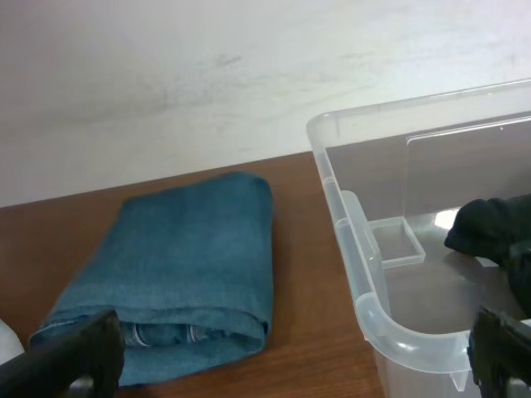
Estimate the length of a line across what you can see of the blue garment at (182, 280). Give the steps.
True span ≈ 19.0 cm
Endpoints: (50, 314), (271, 258)
Span in pixels = √((271 - 50)² + (314 - 258)²) = 228 px
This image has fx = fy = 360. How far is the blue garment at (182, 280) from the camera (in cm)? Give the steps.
Distance = focal length × true span / span in pixels = 360 × 19.0 / 228 = 30.0 cm
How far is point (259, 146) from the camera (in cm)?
62.1
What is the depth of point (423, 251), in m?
0.356
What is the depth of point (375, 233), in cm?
39.5
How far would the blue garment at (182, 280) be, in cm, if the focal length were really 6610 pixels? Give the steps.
Distance = focal length × true span / span in pixels = 6610 × 19.0 / 228 = 550.8 cm
